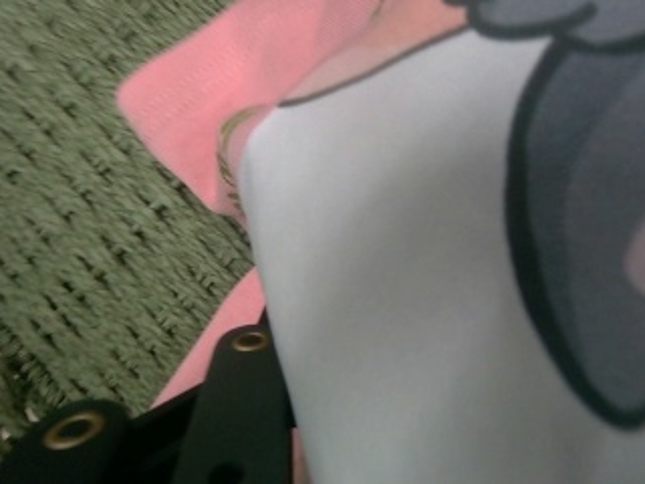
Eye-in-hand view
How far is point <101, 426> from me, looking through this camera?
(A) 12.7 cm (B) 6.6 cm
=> (B)
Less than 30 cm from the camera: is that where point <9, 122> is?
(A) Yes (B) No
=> (A)
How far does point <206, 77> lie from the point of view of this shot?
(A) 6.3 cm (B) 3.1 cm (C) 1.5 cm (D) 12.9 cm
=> (D)
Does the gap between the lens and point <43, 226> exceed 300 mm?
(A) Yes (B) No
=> (B)
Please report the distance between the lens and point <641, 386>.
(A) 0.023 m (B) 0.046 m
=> (B)
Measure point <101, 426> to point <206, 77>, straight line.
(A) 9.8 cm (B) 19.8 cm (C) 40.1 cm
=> (A)
